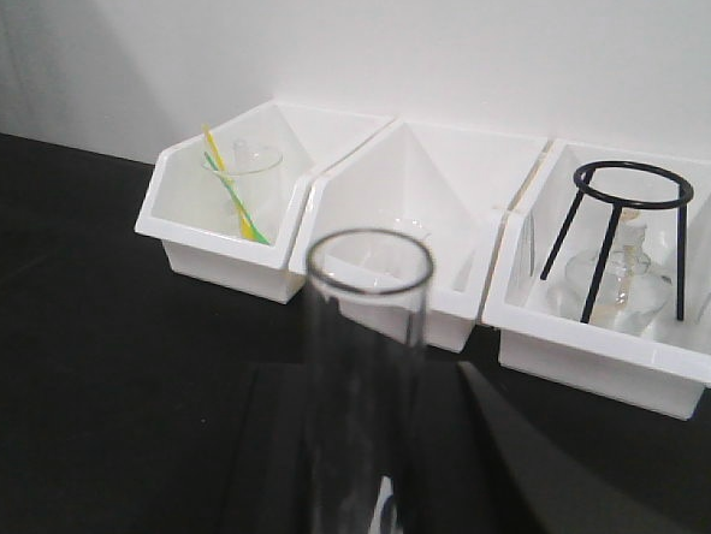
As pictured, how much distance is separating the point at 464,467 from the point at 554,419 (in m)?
0.356

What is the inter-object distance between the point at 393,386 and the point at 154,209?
48.4 cm

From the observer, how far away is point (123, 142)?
0.820m

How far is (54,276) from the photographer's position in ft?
1.880

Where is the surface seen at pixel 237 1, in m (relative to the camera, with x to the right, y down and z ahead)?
(-0.128, -0.288, 0.640)

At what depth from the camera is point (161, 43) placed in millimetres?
711

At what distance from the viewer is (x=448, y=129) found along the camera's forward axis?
59.8 centimetres

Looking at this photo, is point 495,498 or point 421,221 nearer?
point 495,498

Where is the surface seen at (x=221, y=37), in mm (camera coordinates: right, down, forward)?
(-151, -261, 672)

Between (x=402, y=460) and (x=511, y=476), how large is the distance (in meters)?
0.020

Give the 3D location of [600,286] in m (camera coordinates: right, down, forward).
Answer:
(0.181, 0.015, 0.443)

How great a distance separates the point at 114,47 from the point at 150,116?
9.1cm

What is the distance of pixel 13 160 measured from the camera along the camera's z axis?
0.832 m

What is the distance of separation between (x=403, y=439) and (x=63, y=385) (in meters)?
0.421

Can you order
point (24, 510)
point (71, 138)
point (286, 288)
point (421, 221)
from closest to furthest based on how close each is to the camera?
point (24, 510) → point (286, 288) → point (421, 221) → point (71, 138)

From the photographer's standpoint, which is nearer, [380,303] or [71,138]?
[380,303]

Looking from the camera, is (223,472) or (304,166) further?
(304,166)

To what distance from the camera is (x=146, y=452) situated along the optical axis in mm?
390

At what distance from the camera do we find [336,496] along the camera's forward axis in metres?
0.090

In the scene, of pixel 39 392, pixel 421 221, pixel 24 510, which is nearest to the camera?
pixel 24 510

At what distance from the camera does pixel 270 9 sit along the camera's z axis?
0.629 meters

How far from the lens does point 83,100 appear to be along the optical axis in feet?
2.668

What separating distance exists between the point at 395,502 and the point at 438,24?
1.784 ft
